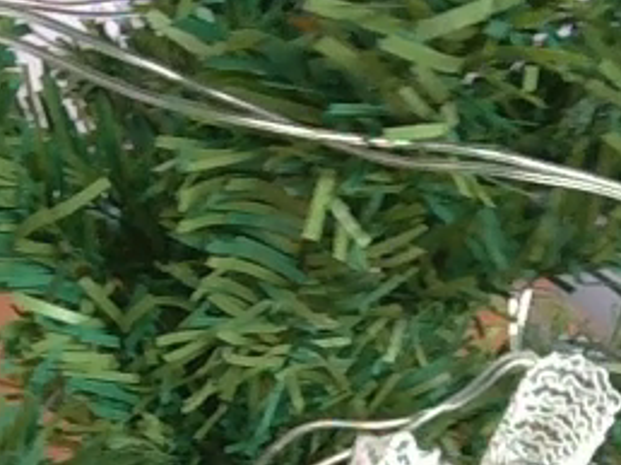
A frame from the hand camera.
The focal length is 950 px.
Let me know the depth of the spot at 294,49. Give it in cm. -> 13 cm
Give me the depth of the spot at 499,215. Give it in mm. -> 154 mm
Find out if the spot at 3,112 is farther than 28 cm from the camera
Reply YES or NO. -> NO
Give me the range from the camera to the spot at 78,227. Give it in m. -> 0.15 m
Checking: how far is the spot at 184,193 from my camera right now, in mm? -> 132 mm
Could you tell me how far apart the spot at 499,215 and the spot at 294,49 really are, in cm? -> 5 cm
